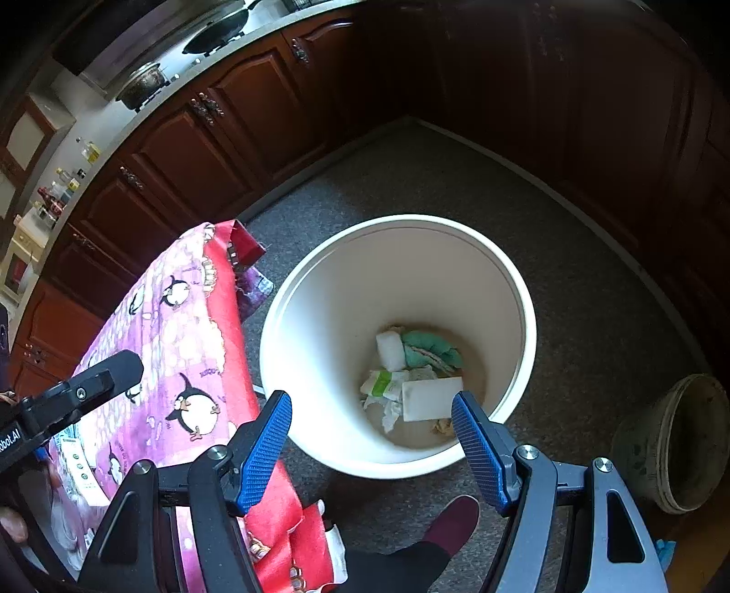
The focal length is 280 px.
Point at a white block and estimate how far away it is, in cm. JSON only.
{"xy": [390, 349], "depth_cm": 46.6}
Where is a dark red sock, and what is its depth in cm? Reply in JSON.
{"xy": [451, 522], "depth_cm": 47.5}
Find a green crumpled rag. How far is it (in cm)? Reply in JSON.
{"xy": [429, 349], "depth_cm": 45.9}
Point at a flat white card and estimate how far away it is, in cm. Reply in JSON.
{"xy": [431, 398], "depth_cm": 39.1}
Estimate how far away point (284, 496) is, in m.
0.165
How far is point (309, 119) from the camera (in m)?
0.962
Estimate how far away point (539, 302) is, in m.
0.644
